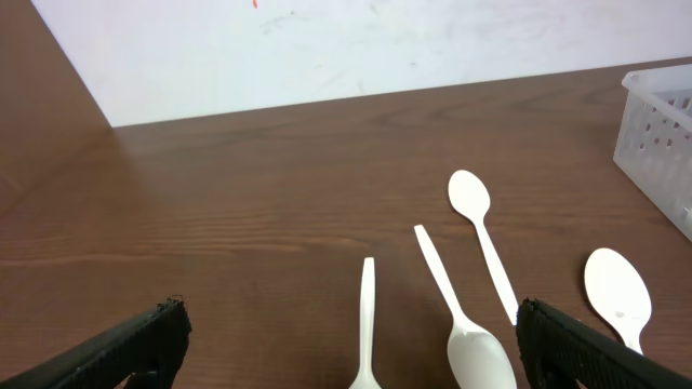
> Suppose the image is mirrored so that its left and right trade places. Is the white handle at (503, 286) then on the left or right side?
Left
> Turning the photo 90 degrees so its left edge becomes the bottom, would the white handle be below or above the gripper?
Above
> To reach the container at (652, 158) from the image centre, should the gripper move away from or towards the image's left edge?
Away from
